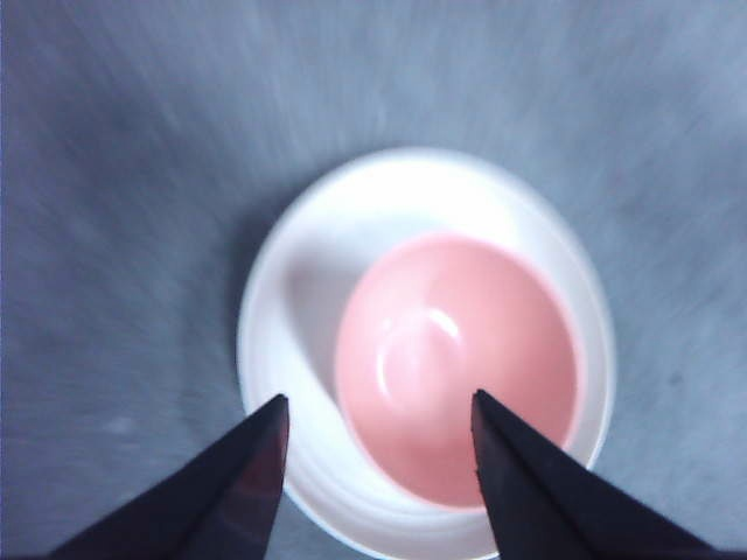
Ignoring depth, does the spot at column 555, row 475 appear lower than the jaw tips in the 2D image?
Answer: yes
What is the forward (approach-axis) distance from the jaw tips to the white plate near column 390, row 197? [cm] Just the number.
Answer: 18.0
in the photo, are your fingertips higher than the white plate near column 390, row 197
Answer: no
